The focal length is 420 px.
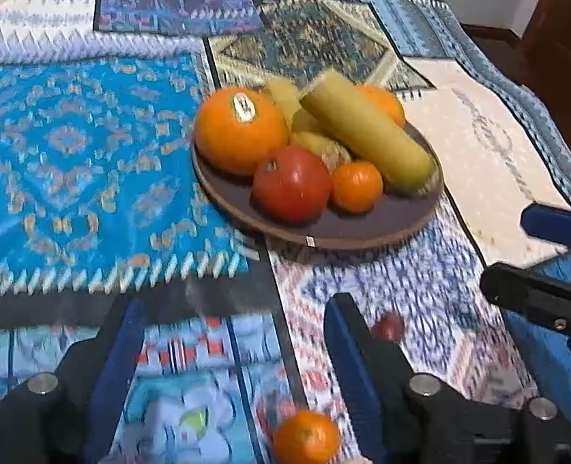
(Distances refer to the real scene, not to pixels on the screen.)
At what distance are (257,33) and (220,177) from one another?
23.8 centimetres

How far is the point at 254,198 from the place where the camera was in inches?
11.23

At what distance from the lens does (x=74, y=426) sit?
6.5 cm

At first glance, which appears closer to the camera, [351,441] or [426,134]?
[351,441]

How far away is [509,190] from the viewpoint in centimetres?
35.6

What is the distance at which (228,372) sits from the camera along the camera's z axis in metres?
0.22

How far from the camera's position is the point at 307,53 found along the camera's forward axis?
0.41 m

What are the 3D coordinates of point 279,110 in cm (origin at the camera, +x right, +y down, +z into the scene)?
(-0.3, -8.4, 28.3)

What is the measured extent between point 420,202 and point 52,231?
25.6 centimetres

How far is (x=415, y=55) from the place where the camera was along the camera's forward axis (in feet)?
1.58

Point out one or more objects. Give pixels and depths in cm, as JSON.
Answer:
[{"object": "dark round plate", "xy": [344, 228], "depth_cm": 28.0}, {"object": "patchwork cloth", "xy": [70, 166], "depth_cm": 26.6}, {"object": "tomato", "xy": [290, 183], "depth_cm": 24.6}, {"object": "loose mandarin", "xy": [306, 441], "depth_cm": 18.7}, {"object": "long yellow-green fruit", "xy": [368, 130], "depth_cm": 27.7}, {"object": "small mandarin", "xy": [355, 185], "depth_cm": 27.2}]

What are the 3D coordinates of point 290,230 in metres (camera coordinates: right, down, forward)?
(0.003, -0.001, 0.259)

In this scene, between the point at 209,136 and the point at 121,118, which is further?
the point at 121,118

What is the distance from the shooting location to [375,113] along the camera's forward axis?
277 mm

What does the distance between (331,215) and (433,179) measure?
8.0 cm

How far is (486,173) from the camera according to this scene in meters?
0.36

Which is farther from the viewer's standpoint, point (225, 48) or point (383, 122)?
point (225, 48)

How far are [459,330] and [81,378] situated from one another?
0.25 m
